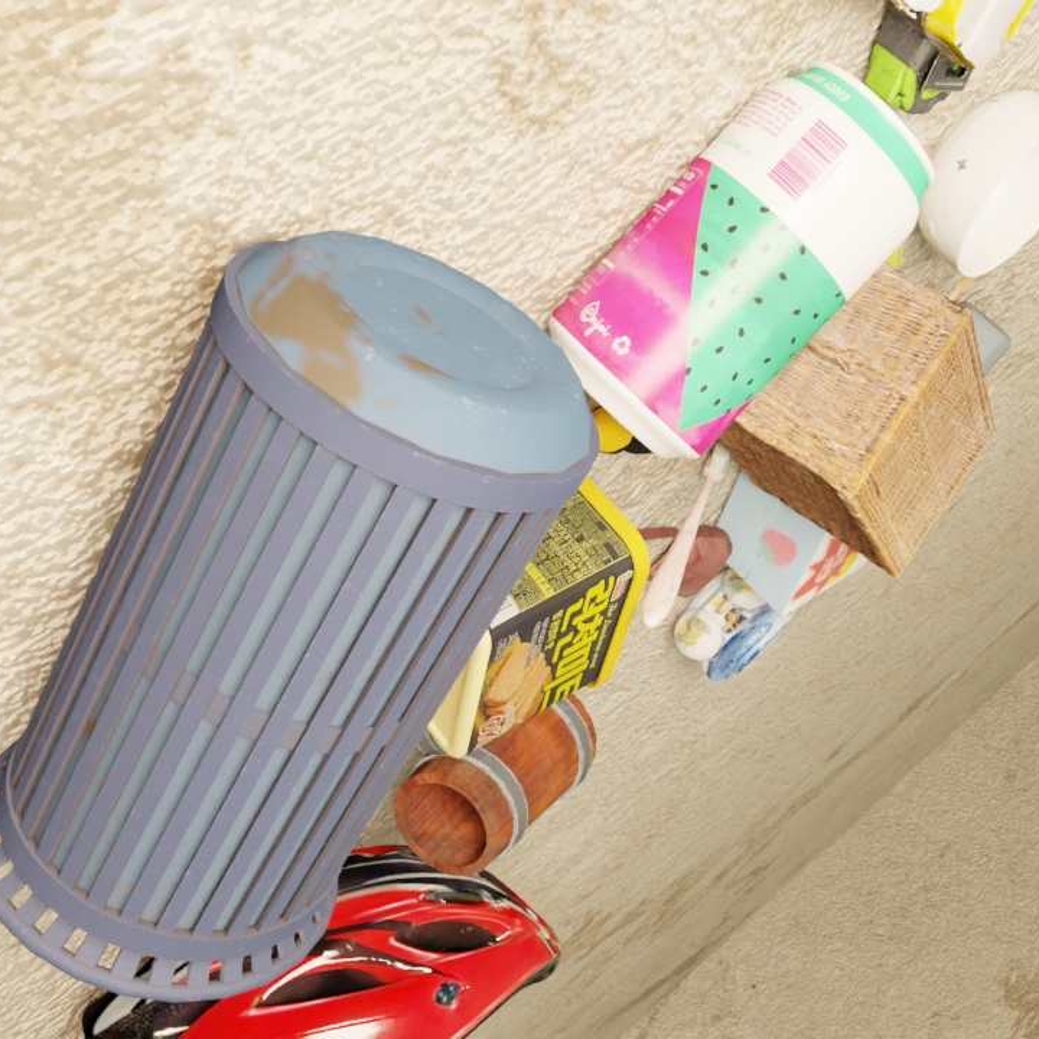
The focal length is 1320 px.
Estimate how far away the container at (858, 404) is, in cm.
73.6
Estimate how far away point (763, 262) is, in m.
0.525
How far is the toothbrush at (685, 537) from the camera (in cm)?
73.9
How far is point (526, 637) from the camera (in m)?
0.650
